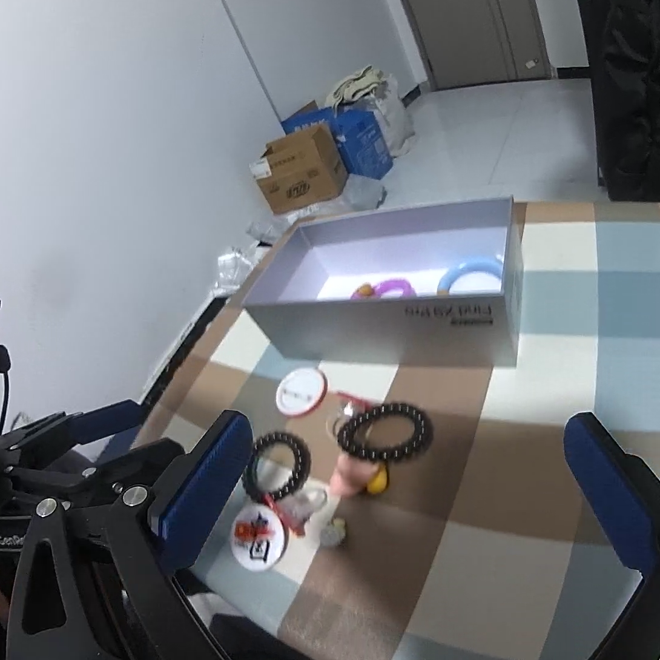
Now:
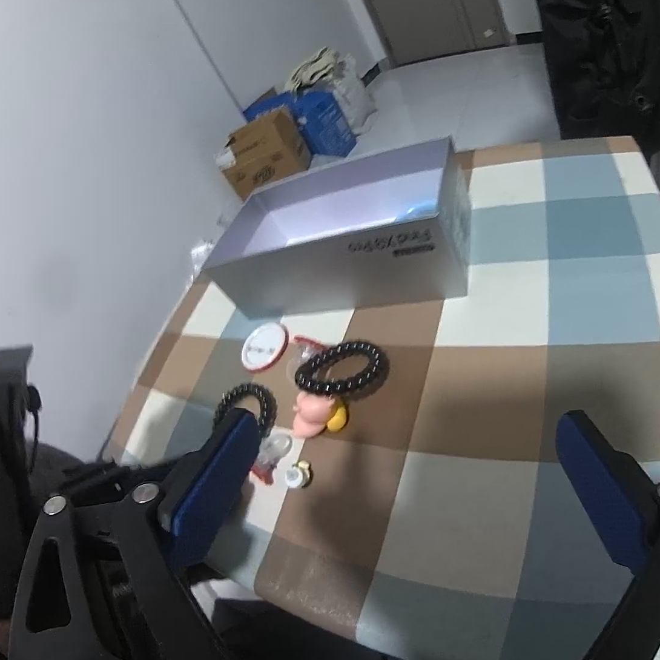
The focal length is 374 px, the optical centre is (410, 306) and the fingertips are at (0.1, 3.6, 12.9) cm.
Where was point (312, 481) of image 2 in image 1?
[347, 540]
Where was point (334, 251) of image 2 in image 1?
[388, 311]
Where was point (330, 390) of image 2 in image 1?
[376, 457]
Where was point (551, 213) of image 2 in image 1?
[604, 285]
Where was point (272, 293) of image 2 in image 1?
[311, 337]
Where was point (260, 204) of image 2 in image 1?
[304, 238]
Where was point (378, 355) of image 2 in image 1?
[423, 422]
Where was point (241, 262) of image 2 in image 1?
[285, 306]
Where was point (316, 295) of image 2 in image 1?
[359, 345]
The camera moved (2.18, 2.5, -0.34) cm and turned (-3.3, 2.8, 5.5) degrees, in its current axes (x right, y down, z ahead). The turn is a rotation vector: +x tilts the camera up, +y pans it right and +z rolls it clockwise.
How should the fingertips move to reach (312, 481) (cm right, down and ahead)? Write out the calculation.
Match in image 1: (347, 540)
Lens distortion: too large to triangulate
Depth by eye: about 18.1 cm
Right of the camera: about -5.3 cm
Down from the camera: about 9.4 cm
Offset = (right, down, depth) - fingertips = (-5.3, 9.4, 18.1) - (0.1, 3.6, 12.9) = (-5.4, 5.8, 5.2) cm
If I closed now, would that point be between the fingertips? no
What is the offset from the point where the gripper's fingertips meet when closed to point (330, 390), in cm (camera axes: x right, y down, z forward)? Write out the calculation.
Match in image 1: (376, 457)
Lens distortion: too large to triangulate
Depth by eye: about 18.6 cm
Right of the camera: about -4.1 cm
Down from the camera: about 4.3 cm
Offset = (right, down, depth) - fingertips = (-4.1, 4.3, 18.6) - (0.1, 3.6, 12.9) = (-4.2, 0.7, 5.7) cm
If I closed now, would that point be between the fingertips? no
